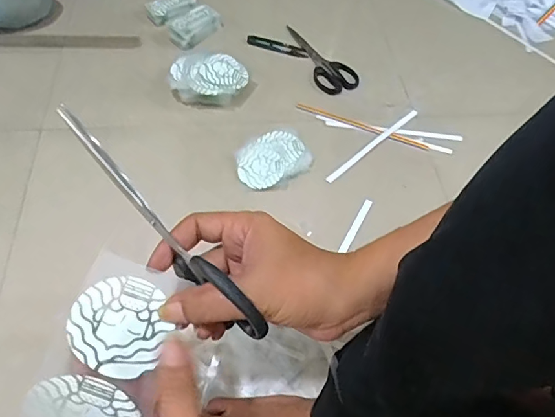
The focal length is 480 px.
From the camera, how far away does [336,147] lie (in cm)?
75.4

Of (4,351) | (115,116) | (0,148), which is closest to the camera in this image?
(4,351)

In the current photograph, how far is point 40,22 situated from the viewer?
0.836 meters

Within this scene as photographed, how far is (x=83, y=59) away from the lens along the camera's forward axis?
794mm

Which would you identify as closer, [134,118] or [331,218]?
[331,218]

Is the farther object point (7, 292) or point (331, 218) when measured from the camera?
point (331, 218)

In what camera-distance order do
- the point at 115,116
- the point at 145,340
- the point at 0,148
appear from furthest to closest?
1. the point at 115,116
2. the point at 0,148
3. the point at 145,340

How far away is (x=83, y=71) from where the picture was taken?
0.779 metres

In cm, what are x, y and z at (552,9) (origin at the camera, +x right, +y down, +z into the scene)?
(56.7, -41.0, 99.2)

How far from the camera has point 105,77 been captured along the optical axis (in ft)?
2.567

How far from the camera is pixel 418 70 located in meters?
0.885

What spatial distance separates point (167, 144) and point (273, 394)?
400 mm

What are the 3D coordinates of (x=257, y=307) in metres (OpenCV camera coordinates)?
(-0.014, 0.067, 0.323)

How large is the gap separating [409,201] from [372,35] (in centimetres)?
41.6

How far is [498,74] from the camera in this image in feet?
2.896

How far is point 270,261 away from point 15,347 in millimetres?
344

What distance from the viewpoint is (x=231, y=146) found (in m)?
0.741

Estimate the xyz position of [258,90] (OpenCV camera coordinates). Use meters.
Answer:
(-0.032, -0.195, 0.798)

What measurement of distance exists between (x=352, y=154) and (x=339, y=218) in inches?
4.77

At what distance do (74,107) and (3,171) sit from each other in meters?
0.152

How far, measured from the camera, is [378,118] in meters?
0.788

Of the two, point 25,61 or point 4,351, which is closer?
point 4,351

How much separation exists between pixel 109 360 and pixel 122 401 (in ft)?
0.096
